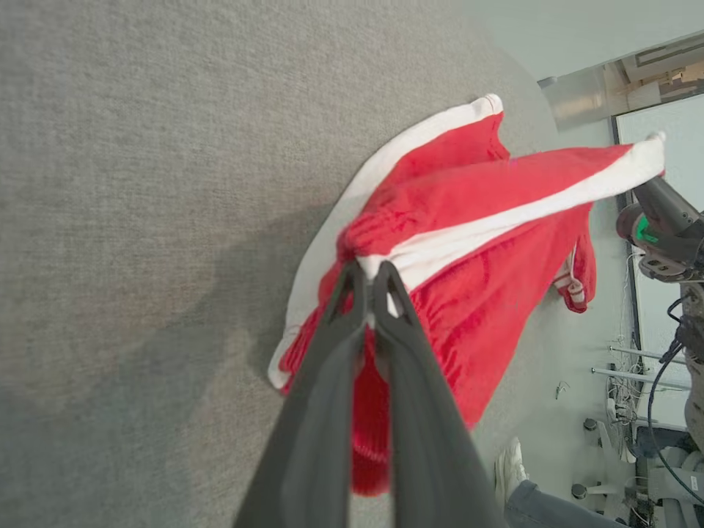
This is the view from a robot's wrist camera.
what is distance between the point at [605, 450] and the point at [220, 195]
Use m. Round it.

about 2.80m

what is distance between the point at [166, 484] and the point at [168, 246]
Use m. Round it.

about 0.08m

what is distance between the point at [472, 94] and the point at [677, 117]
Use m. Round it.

about 3.84m

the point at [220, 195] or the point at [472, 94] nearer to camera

the point at [220, 195]

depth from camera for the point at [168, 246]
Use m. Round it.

about 0.12m

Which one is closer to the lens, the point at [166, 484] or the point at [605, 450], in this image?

the point at [166, 484]

